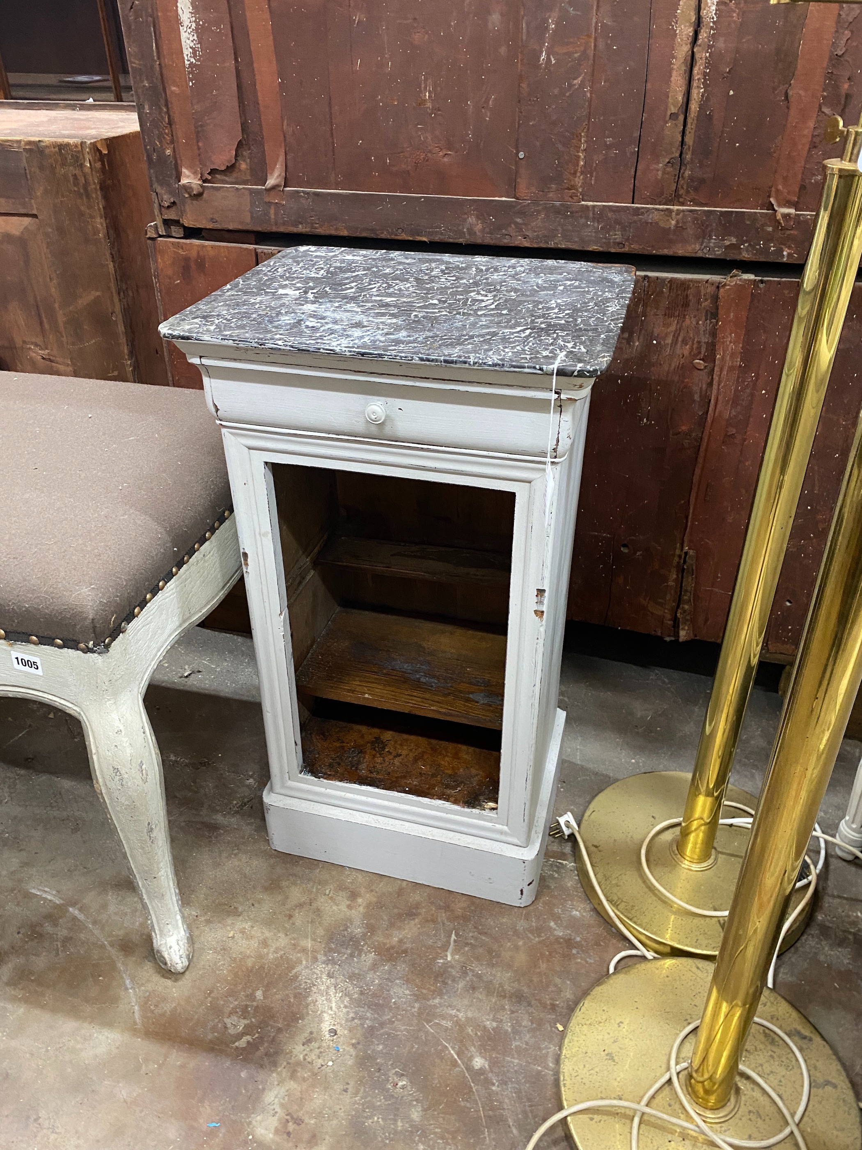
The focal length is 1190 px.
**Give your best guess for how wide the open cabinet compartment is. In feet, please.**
That'd be about 0.9 ft.

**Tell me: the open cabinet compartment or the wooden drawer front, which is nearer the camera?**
Pretty sure it's the wooden drawer front.

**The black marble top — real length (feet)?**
About 1.5 ft, I think.

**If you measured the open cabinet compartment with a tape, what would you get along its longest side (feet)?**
That's around 1.4 ft.

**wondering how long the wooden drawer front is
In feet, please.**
Estimated 1.2 ft.

